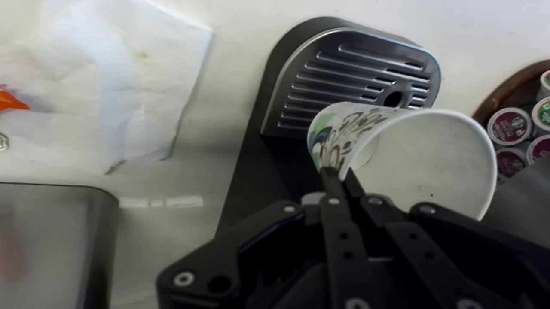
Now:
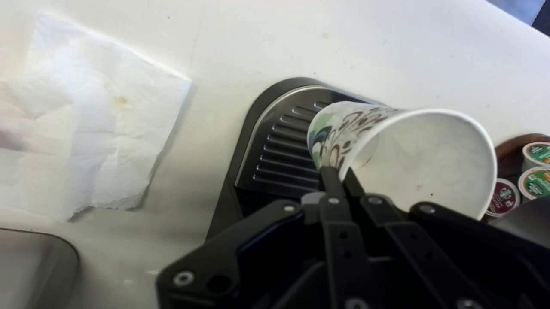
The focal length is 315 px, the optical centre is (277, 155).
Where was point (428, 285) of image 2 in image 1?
on the gripper
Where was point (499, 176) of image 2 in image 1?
[513, 105]
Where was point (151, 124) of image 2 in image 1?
[174, 78]
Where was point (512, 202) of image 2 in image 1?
[523, 131]
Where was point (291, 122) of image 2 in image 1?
[316, 68]
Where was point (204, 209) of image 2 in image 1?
[229, 155]
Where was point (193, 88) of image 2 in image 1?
[214, 37]
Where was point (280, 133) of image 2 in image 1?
[305, 80]
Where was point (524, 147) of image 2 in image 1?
[542, 75]
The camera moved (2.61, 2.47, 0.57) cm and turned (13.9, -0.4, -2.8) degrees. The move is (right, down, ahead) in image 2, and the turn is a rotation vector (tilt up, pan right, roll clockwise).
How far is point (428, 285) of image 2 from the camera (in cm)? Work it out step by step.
Same point in image 1: it moves with the camera, so can't triangulate
Depth by eye ≈ 7.6 cm
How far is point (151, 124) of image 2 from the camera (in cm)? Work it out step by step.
Same point in image 1: (174, 78)
Lens distortion: small
With the camera's turn undone = (174, 78) rotated by (-13.9, 0.4, 2.8) degrees = (181, 151)
Disparity in x = 181 - 151 = 30 px
Pixels from centre = 181 - 277 = -96 px
Depth = (focal length × move right - pixels from centre × move ahead) / disparity = (315 × 2.61 - (-96) × 0.57) / 30 = (822.15 - (-54.72)) / 30 = 876.87 / 30 = 29.2 cm
